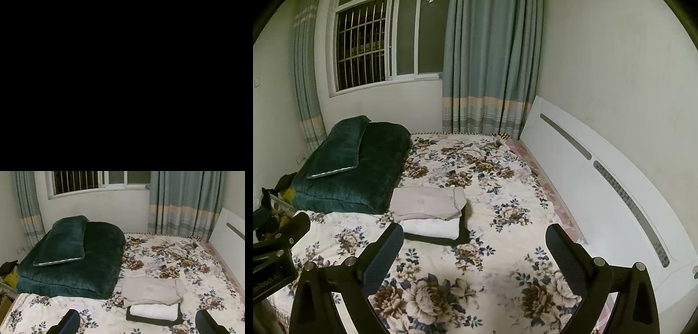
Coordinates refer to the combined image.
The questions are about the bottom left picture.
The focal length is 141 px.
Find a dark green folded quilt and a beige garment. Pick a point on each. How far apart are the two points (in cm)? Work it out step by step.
Dark green folded quilt: pixel (71, 271), depth ≈ 82.2 cm
Beige garment: pixel (150, 290), depth ≈ 69.6 cm
Difference in the image plane ≈ 48.6 cm
Depth difference = 82.2 − 69.6 = 12.6 cm
Distance = √(difference in the image plane² + depth difference²) = √(48.6² + 12.6²) = 50.2 cm
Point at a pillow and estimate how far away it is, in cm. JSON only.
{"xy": [65, 241], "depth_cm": 91.1}
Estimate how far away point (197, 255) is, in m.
1.212
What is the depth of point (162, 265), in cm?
108.4
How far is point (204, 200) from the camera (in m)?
1.317
